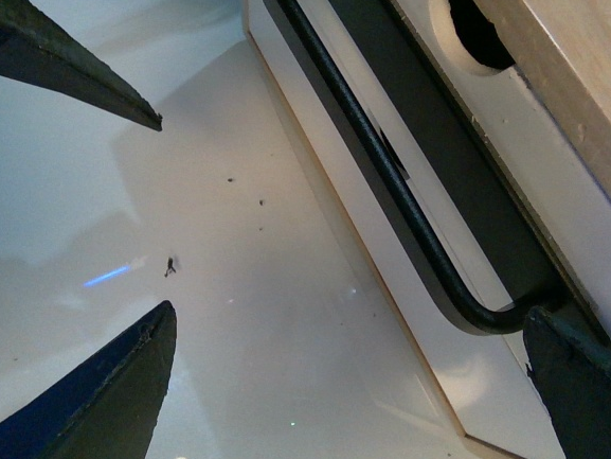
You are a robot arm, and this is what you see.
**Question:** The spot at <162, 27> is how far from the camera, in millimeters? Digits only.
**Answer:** 334

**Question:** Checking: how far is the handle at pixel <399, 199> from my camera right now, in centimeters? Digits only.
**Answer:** 13.3

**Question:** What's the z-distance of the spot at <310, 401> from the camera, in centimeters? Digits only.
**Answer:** 27.5

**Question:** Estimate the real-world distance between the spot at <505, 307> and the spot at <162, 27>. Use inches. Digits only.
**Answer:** 12.9

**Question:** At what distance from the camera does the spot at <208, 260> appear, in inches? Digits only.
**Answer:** 11.5

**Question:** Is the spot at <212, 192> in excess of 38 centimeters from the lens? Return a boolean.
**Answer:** False

